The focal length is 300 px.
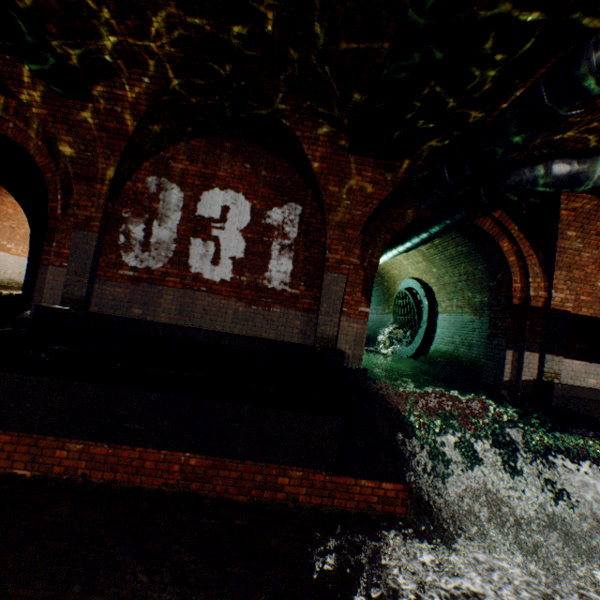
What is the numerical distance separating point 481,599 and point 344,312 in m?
4.79

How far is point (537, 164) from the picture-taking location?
4.44m

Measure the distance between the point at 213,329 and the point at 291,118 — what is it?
417cm

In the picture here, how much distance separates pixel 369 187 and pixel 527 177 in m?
2.47

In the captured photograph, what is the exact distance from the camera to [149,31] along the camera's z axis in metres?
4.04

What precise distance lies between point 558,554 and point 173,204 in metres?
8.65

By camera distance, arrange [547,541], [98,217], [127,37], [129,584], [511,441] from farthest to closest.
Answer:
[98,217] → [511,441] → [547,541] → [127,37] → [129,584]

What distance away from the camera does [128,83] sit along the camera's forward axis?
486cm

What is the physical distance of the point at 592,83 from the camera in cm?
308

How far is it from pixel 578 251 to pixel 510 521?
5502 millimetres

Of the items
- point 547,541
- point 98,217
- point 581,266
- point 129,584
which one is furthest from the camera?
point 581,266

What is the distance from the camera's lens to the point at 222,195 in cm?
632

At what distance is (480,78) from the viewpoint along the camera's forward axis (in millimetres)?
3824

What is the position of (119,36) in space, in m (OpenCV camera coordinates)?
(-2.47, -3.61, 4.10)

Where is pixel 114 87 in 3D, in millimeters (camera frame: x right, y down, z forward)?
(-3040, -3487, 4926)

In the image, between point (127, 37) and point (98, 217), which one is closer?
point (127, 37)

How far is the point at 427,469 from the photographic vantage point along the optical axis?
13.2ft

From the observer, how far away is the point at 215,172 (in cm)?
634

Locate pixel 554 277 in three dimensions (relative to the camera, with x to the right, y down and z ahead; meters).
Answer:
(5.52, -0.50, 6.51)

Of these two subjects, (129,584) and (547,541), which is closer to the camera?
(129,584)

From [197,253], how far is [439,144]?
4.96m

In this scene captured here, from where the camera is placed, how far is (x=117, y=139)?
5.50m

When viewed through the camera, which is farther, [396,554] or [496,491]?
[496,491]
